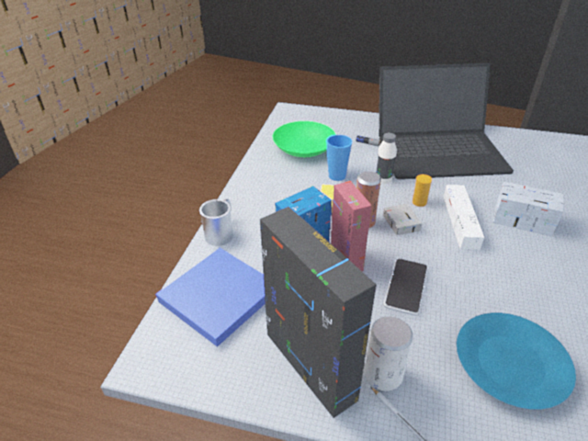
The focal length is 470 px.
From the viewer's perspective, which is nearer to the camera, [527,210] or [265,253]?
[265,253]

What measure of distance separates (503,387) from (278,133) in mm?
909

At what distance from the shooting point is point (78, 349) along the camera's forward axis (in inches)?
77.96

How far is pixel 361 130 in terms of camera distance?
1.485m

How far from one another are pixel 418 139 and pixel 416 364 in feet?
2.562

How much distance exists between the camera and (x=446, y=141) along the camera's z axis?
4.623 feet

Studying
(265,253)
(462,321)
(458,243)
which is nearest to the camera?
(265,253)

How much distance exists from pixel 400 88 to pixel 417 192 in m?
0.397

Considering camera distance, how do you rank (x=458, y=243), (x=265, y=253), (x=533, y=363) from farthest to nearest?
(x=458, y=243) > (x=533, y=363) > (x=265, y=253)

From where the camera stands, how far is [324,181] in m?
1.273

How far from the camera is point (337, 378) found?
68.8cm

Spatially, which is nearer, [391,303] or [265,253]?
[265,253]

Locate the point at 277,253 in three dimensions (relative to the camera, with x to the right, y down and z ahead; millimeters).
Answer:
(-25, 48, 700)

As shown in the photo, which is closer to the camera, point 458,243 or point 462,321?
point 462,321

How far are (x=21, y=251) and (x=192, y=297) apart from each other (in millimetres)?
1941

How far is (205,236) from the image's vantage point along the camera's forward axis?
1077mm

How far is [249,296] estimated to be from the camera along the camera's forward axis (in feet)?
3.043

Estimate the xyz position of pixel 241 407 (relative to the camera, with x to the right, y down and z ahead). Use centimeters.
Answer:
(-8.7, 30.6, 77.6)

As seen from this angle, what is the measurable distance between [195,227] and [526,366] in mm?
2008

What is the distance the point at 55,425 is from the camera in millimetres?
1727

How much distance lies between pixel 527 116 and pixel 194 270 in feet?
5.393

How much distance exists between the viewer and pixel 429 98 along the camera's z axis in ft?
4.633

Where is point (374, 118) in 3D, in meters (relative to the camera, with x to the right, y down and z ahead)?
(0.262, -0.331, 1.546)
